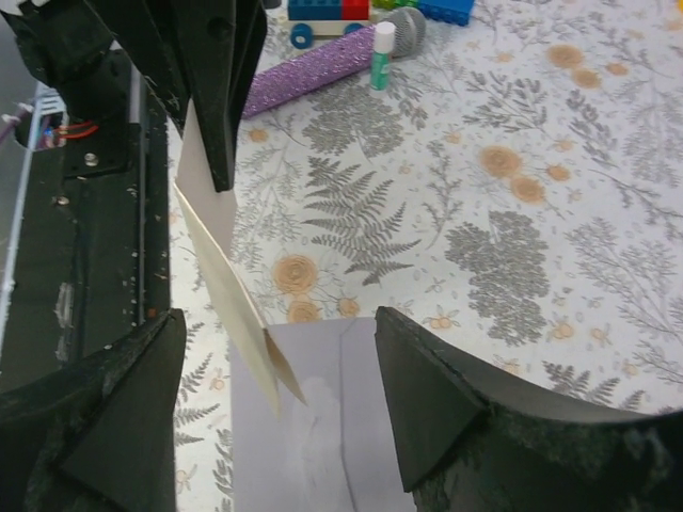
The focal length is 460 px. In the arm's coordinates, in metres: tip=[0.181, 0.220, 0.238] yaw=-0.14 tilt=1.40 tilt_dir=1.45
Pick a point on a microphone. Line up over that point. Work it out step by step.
Microphone: pixel (338, 59)
Going straight down, the gripper lands at: (309, 437)
Offset right in the image ≈ 0.045 m
Offset up in the image ≈ 0.386 m
Image right, in the arm's axes = (cos(yaw), sin(yaw)) = (cos(-0.14), sin(-0.14)) = (0.990, -0.140)
Image up, in the arm's axes = (-sin(yaw), cos(yaw)) = (0.140, 0.990)
Move = offset right * image right + offset up * image up = 0.045 * (0.990, -0.140) + 0.386 * (0.140, 0.990) = (0.099, 0.376) m
Target = tip + move = (0.181, 0.220) + (0.099, 0.376) = (0.280, 0.596) m
Distance to move = sqrt(0.099^2 + 0.376^2) = 0.389 m
Lined up before moving (within 0.02 m)? 0.389 >= 0.02, so no
